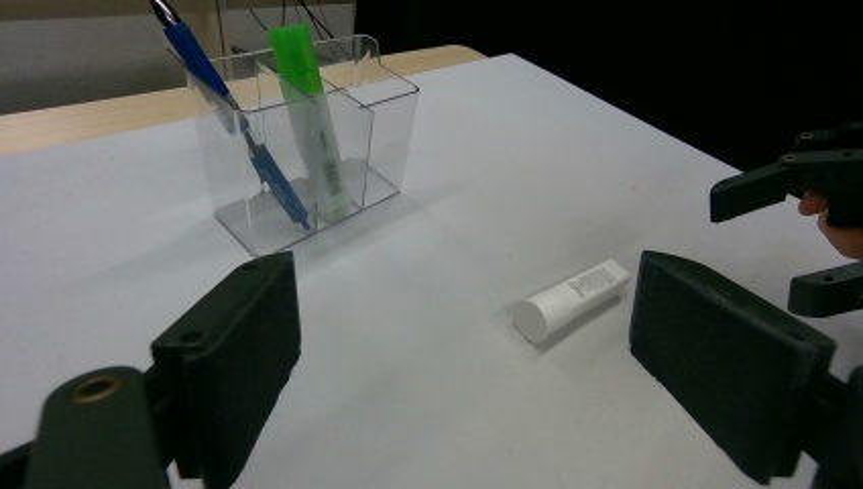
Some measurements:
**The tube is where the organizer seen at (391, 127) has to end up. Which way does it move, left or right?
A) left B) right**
B

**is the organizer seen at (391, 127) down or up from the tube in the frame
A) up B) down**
A

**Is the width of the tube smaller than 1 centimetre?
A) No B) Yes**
A

